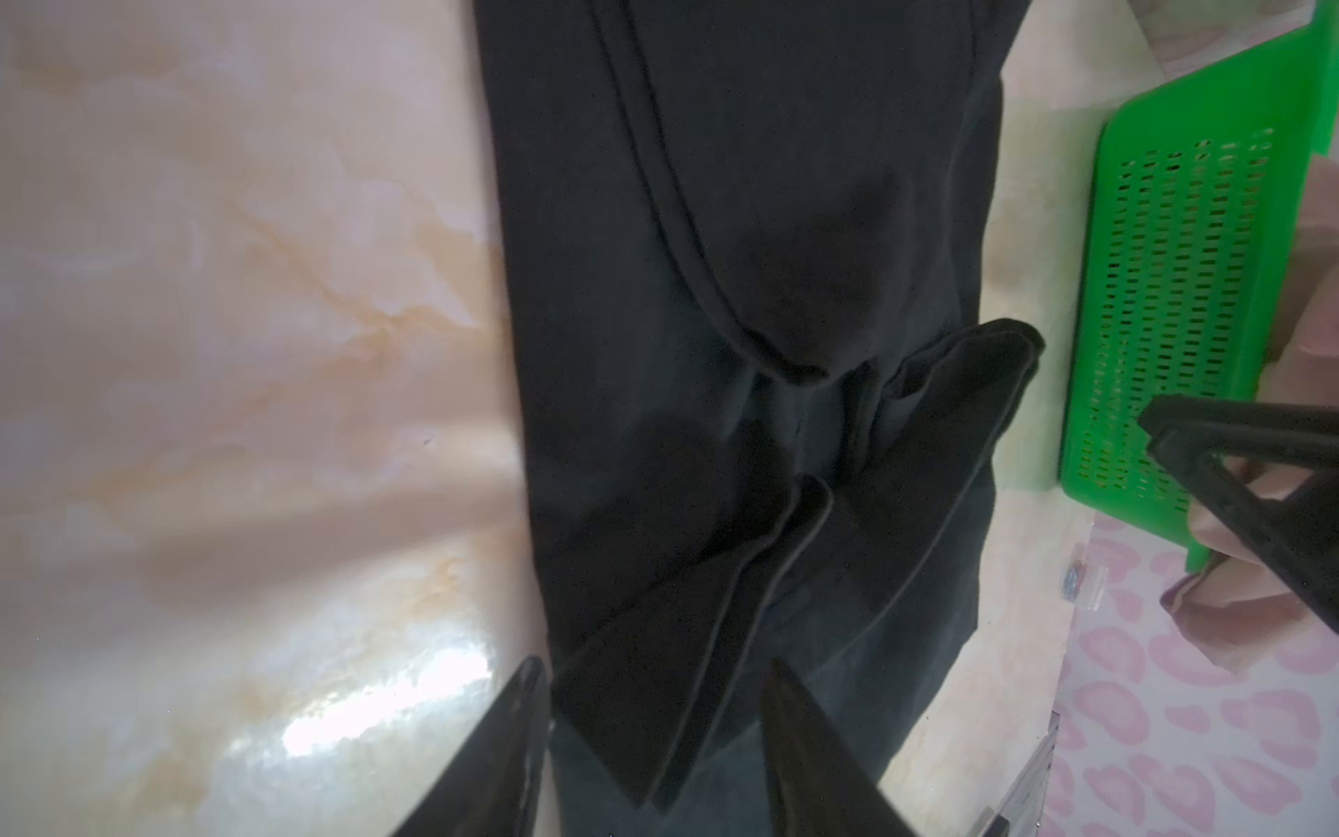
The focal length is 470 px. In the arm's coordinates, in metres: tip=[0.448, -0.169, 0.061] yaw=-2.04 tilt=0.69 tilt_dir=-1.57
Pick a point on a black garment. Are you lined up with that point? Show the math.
Black garment: pixel (746, 155)
Spot straight below the gripper: (556, 594)
Error right in the picture ≈ 0.052 m
Error up in the picture ≈ 0.110 m
Picture right, in the arm's axes = (cos(yaw), sin(yaw)) = (cos(-2.04), sin(-2.04)) = (-0.452, -0.892)
Picture up, in the arm's axes = (-sin(yaw), cos(yaw)) = (0.892, -0.452)
Move = error right · picture right + error up · picture up = 0.052 · (-0.452, -0.892) + 0.110 · (0.892, -0.452) = (0.075, -0.096) m
Target = tip + move = (0.448, -0.169) + (0.075, -0.096) = (0.523, -0.265) m
Length of the move = √(0.075² + (-0.096)²) = 0.122 m
Lined up (within 0.02 m)? 0.122 ≥ 0.02, so no
